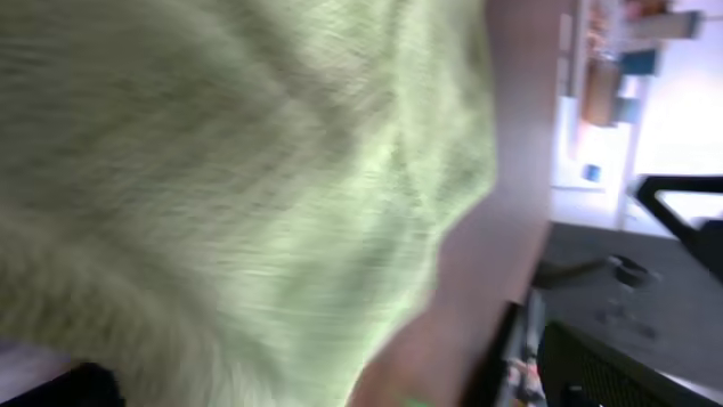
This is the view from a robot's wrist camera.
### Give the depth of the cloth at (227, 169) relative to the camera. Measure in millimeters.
109 millimeters.

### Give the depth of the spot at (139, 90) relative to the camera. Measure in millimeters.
85 millimeters.

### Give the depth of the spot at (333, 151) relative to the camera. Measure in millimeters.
145 millimeters.

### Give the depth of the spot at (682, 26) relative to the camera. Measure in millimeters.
1334 millimeters.

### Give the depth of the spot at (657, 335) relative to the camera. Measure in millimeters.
2983 millimeters.

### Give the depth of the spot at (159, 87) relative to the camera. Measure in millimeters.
88 millimeters.

